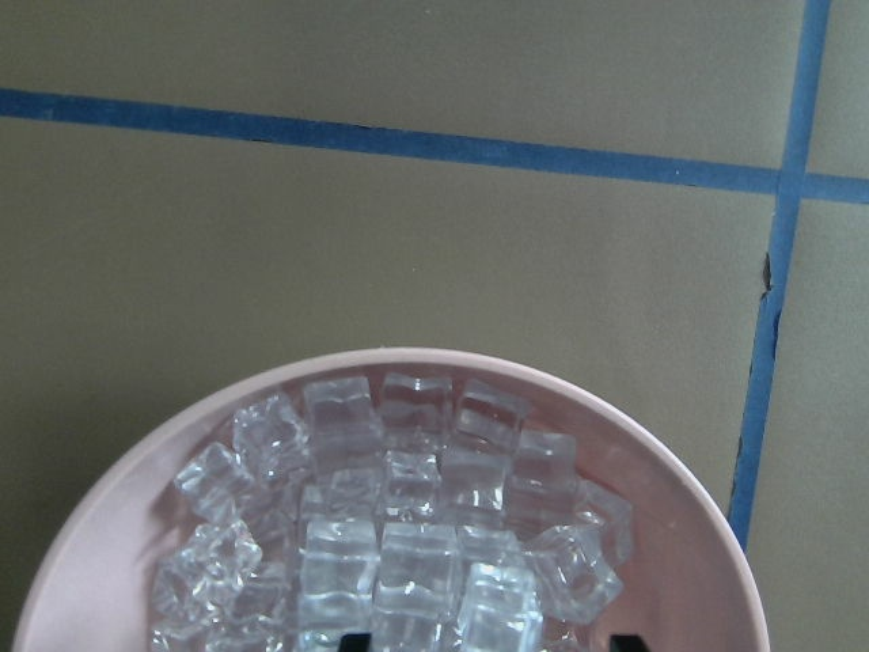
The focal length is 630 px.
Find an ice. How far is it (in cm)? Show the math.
Position in the image: (414, 408)
Endpoints: (379, 410), (452, 416)
Span in the image = sqrt((452 - 379)^2 + (416 - 410)^2) = 73 px
Real span: about 2.4 cm
Distance = focal length * real span / span in the image = 630 * 2.4 / 73 = 20.7 cm
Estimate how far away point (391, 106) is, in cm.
24.1
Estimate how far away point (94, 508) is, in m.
0.154
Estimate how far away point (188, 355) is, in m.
0.248
